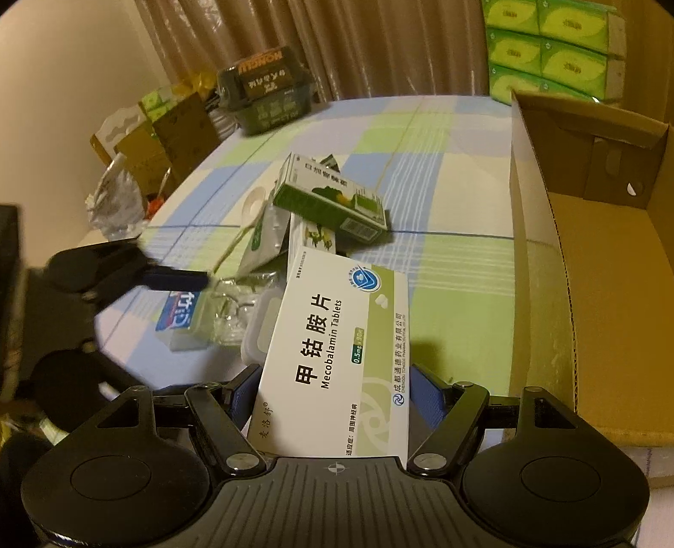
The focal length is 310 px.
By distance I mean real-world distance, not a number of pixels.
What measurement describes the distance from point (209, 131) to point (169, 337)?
1.330 meters

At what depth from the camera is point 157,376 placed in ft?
0.932

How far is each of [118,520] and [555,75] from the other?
0.644 m

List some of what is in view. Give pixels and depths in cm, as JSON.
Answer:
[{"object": "open cardboard box", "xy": [593, 262], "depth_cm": 24.4}, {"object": "green carton", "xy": [332, 198], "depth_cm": 29.8}, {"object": "checked table", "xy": [456, 296], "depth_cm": 26.6}]

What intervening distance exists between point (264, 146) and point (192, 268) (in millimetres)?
328

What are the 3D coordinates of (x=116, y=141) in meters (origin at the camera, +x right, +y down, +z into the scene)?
(-1.013, -0.634, 1.139)

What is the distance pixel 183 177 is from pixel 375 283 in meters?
1.251

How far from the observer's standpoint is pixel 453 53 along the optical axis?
3.597ft

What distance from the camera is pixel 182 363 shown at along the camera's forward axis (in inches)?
11.30

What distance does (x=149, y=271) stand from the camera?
19.4 cm

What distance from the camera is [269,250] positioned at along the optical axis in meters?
0.316

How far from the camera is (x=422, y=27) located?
1.054 meters

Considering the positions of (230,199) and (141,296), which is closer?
(141,296)

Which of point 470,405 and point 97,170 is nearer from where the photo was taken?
point 470,405

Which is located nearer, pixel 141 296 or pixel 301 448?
pixel 301 448

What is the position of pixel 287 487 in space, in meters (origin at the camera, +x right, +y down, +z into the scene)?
(-0.009, 0.039, 0.049)

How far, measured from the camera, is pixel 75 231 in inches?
50.13

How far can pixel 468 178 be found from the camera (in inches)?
14.74
